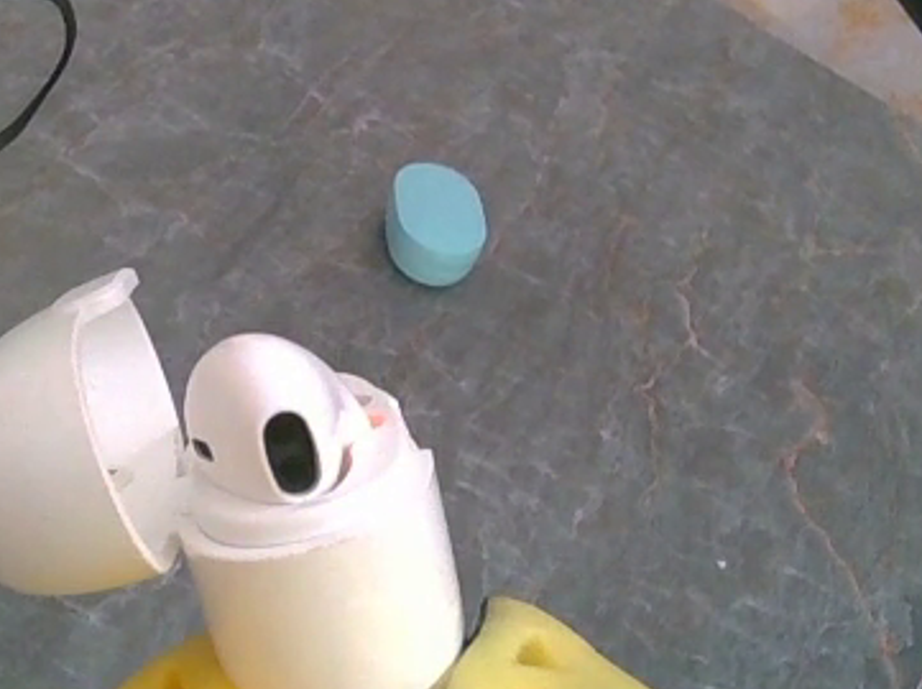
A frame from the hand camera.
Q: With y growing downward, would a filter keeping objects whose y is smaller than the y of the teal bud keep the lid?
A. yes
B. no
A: B
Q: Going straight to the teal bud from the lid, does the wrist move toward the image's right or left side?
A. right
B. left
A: A
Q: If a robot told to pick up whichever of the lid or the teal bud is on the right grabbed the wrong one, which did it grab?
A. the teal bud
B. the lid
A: B
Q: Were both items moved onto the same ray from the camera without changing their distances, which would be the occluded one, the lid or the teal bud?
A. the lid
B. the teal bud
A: B
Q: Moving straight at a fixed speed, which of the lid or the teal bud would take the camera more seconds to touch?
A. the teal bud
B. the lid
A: A
